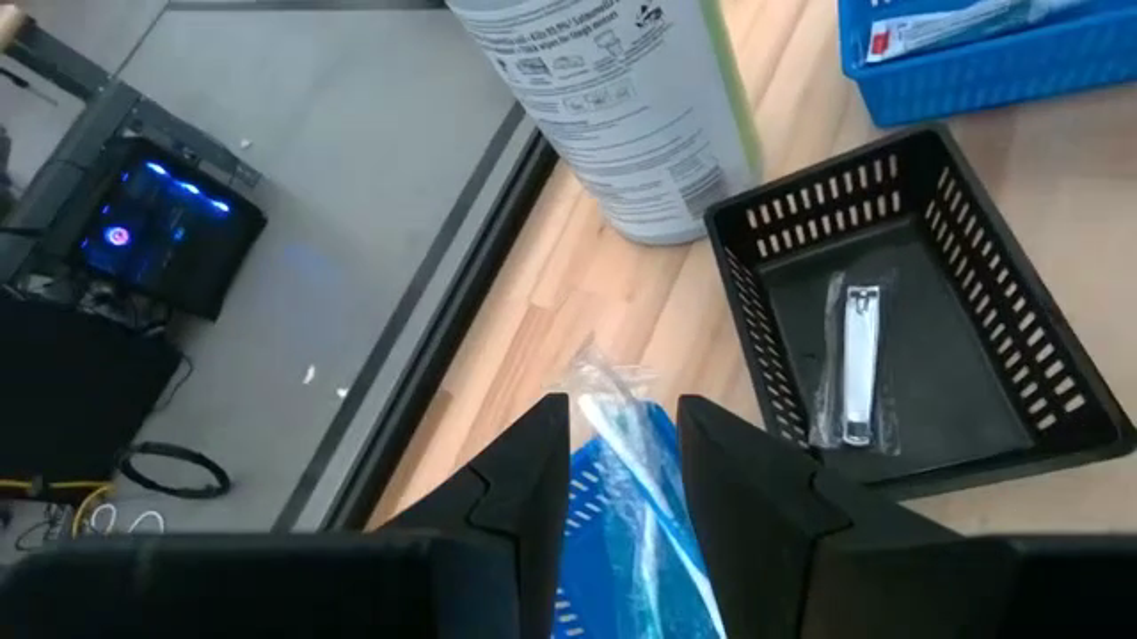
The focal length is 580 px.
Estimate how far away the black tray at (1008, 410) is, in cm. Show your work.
True size ≈ 15.3 cm
Edge pixels: (847, 155), (971, 485)
Apparent size = √((971 − 847)² + (485 − 155)²) = 353 px
Distance = focal length × true size ÷ apparent size = 580 × 15.3 ÷ 353 = 25.1 cm
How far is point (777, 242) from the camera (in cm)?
30.9
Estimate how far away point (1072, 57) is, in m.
0.261
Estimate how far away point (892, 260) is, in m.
0.290
